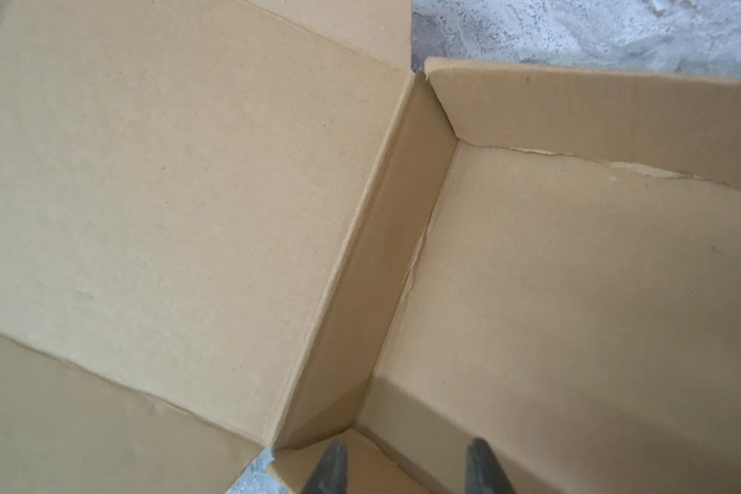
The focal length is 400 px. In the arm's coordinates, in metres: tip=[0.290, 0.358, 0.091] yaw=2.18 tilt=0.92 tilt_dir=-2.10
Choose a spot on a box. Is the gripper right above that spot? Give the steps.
Box: pixel (210, 238)
Going straight down, the gripper lands at: (493, 429)
Gap right in the image ≈ -0.071 m
Gap up in the image ≈ 0.061 m
Image right, in the arm's axes = (cos(yaw), sin(yaw)) = (cos(2.18), sin(2.18)) = (-0.572, 0.820)
Image up, in the arm's axes = (-sin(yaw), cos(yaw)) = (-0.820, -0.572)
Move = gap right × image right + gap up × image up = -0.071 × (-0.572, 0.820) + 0.061 × (-0.820, -0.572) = (-0.009, -0.093) m
New position = tip + move = (0.290, 0.358) + (-0.009, -0.093) = (0.281, 0.265) m
Distance to move = √((-0.009)² + (-0.093)²) = 0.093 m
Lined up (within 0.02 m)? 0.093 ≥ 0.02, so no
